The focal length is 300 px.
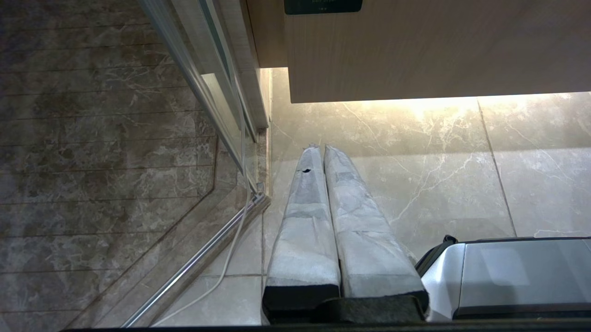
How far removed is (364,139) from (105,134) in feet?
2.09

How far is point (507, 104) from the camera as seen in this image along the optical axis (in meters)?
0.79

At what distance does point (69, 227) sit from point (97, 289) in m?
0.15

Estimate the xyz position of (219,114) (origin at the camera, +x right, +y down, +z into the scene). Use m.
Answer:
(-0.083, -0.065, 0.348)

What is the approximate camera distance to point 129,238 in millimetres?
631

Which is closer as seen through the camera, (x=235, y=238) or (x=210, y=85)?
(x=210, y=85)

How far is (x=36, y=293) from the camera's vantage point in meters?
0.61

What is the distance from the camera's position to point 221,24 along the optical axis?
0.40m

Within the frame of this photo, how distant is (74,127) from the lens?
743mm

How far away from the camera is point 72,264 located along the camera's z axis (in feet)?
2.03

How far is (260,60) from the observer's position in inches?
22.42

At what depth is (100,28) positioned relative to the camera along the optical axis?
2.791 ft

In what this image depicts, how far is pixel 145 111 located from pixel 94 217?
0.918ft

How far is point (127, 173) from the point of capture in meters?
0.69

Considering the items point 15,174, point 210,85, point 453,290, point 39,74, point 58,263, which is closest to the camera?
point 210,85

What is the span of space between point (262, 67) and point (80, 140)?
19.32 inches

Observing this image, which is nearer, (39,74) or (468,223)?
(468,223)

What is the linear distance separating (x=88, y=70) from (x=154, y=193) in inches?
16.46

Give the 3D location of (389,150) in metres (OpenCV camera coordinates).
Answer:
(0.246, -0.049, 0.741)

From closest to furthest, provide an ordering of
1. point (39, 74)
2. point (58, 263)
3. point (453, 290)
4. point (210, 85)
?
point (210, 85)
point (453, 290)
point (58, 263)
point (39, 74)

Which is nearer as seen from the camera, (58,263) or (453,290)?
(453,290)

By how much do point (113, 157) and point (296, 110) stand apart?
1.499 ft

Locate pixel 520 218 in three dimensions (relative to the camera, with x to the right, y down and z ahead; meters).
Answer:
(0.530, 0.113, 0.681)
